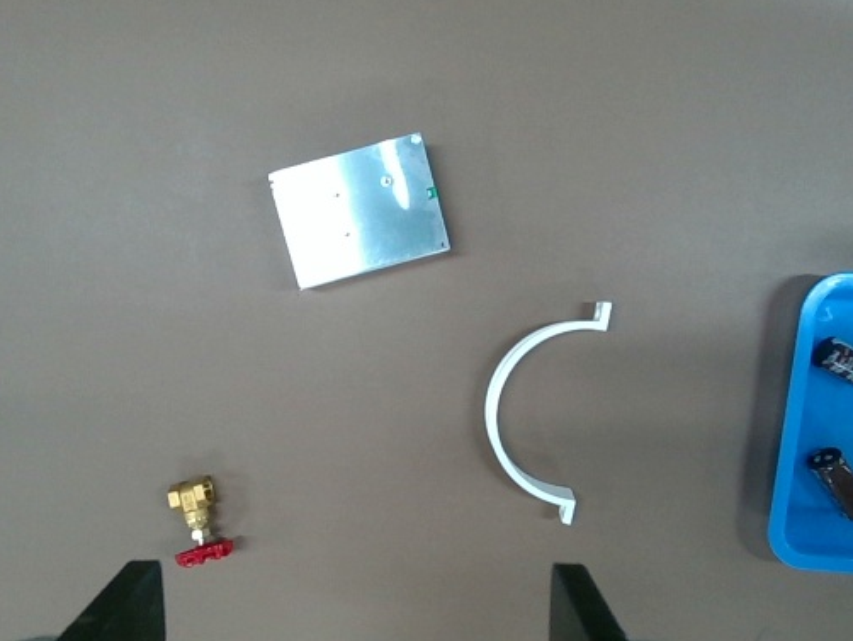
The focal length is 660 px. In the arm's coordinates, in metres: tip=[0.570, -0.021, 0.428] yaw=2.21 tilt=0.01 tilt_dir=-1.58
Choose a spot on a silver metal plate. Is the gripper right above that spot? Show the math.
Silver metal plate: at (361, 211)
Going straight down, the gripper lands at: (392, 381)
Gap right in the picture ≈ -0.024 m
Gap up in the picture ≈ 0.147 m
Picture right, in the arm's axes = (cos(yaw), sin(yaw)) = (cos(2.21), sin(2.21)) = (-0.597, 0.803)
Picture up, in the arm's axes = (-sin(yaw), cos(yaw)) = (-0.803, -0.597)
Move = gap right · picture right + gap up · picture up = -0.024 · (-0.597, 0.803) + 0.147 · (-0.803, -0.597) = (-0.104, -0.107) m
Goal = tip + move = (0.570, -0.021) + (-0.104, -0.107) = (0.466, -0.128) m
Length of the move = √((-0.104)² + (-0.107)²) = 0.149 m
Lined up (within 0.02 m)? 0.149 ≥ 0.02, so no
